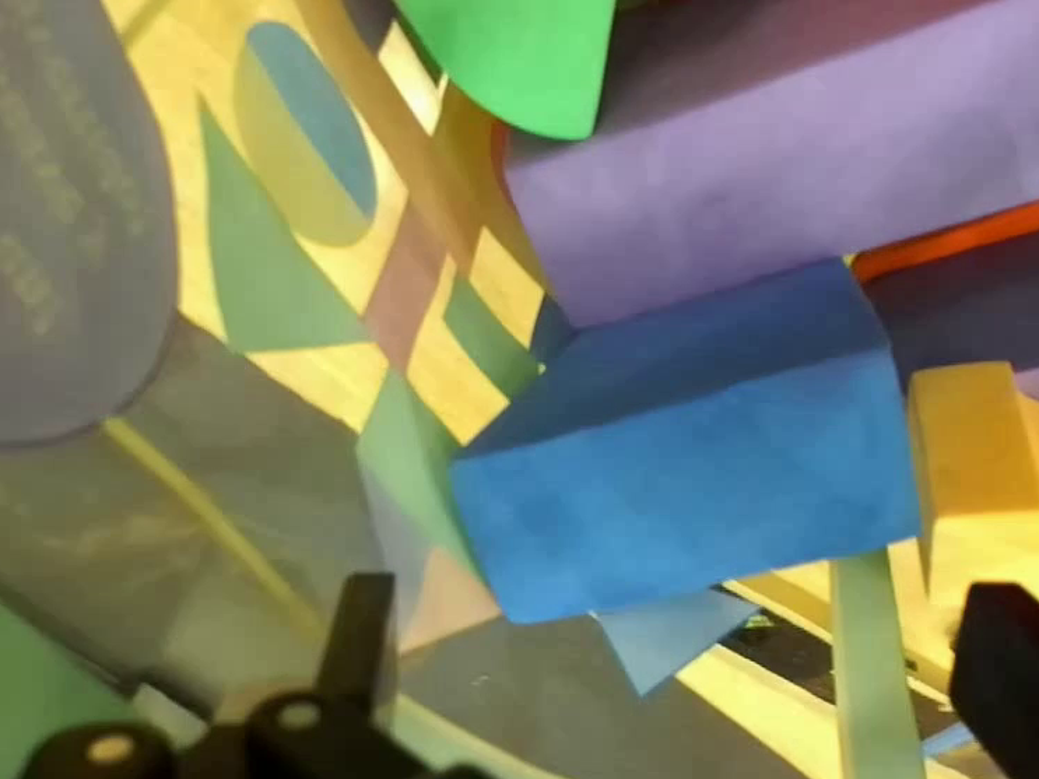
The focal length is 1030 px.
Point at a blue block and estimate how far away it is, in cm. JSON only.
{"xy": [687, 466], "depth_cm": 17.9}
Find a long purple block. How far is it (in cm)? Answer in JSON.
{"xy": [822, 127], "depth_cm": 17.8}
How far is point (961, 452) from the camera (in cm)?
19.9
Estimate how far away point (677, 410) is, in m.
0.174
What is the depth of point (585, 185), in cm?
19.2
